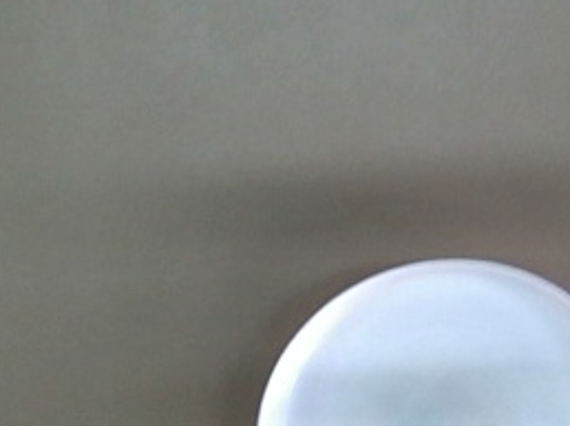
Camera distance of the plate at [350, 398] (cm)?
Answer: 41.1 centimeters
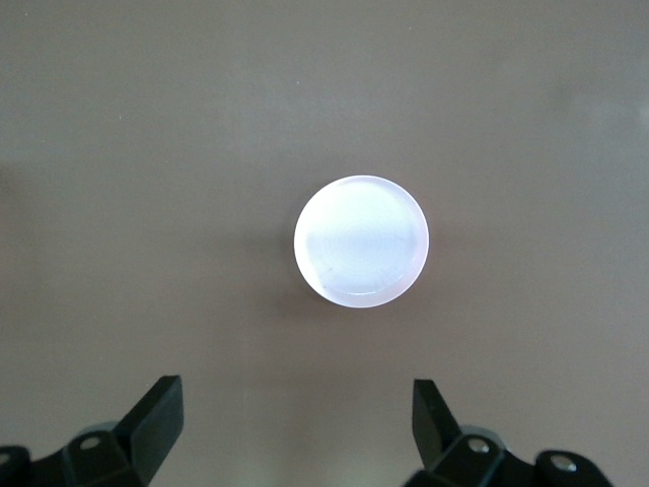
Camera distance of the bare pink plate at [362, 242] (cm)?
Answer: 55.4 centimeters
